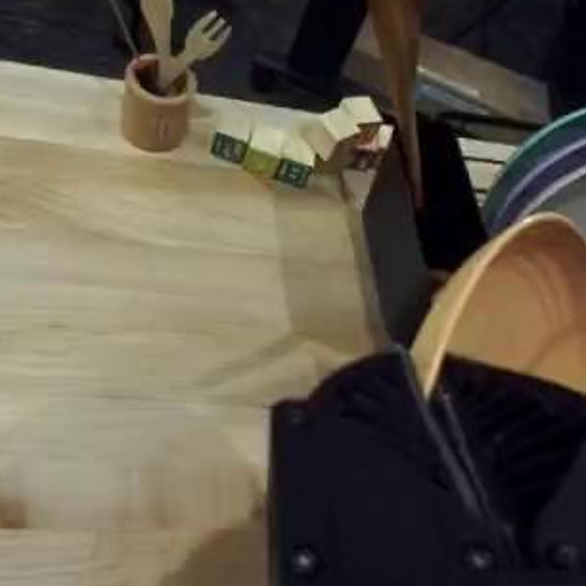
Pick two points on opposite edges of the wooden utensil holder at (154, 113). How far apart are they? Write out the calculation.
Real size: about 5.8 cm
Edge pixels: (122, 99), (191, 106)
Size in pixels = sqrt((191 - 122)^2 + (106 - 99)^2) = 69 px
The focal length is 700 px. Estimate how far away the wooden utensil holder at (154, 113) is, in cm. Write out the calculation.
Depth = focal length * real size / size in pixels = 700 * 5.8 / 69 = 58.8 cm
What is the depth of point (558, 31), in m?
2.492
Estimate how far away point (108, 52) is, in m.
1.899
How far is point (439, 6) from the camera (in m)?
2.378
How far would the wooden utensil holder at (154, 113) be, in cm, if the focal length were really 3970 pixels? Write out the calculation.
Depth = focal length * real size / size in pixels = 3970 * 5.8 / 69 = 333.7 cm
